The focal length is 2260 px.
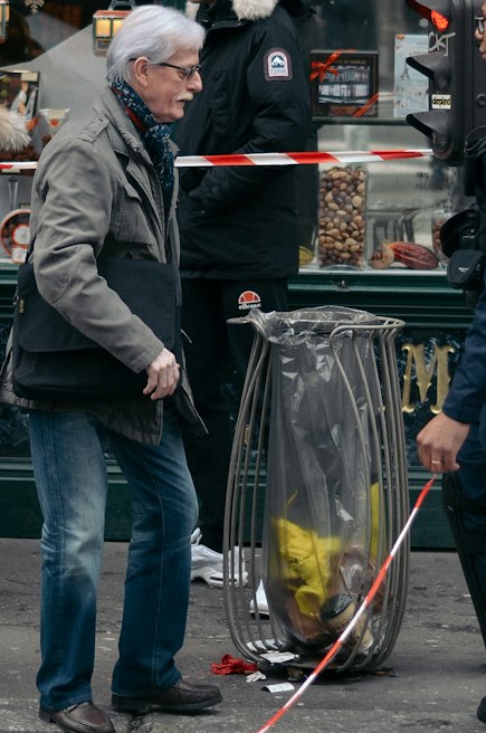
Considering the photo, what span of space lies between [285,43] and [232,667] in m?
2.19

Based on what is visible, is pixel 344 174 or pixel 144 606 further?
pixel 344 174

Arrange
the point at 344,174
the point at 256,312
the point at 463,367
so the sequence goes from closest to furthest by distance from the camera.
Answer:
the point at 463,367, the point at 256,312, the point at 344,174

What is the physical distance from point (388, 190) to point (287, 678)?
9.78 feet

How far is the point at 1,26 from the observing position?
948 centimetres

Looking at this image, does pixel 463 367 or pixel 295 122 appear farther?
pixel 295 122

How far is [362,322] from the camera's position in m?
6.78

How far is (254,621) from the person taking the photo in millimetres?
7335

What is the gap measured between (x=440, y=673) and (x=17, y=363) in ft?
5.91

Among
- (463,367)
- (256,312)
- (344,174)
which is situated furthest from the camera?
(344,174)

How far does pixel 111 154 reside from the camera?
5.97m

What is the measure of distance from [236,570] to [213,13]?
2.08 meters

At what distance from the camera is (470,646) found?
739 cm

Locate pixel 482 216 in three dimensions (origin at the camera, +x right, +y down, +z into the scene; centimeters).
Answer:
(67, -42, 632)

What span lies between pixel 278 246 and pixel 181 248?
343 mm

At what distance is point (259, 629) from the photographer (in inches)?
273

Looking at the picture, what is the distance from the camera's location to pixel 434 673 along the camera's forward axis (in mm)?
7013

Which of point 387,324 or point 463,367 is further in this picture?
point 387,324

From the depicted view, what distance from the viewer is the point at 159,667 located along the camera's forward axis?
6.39 m

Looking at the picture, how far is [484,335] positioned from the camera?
18.6 feet

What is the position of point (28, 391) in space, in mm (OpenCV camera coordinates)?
(-571, 67, 6032)

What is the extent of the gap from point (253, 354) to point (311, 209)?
8.14 feet

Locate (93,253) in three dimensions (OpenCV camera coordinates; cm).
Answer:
(-39, -29, 588)
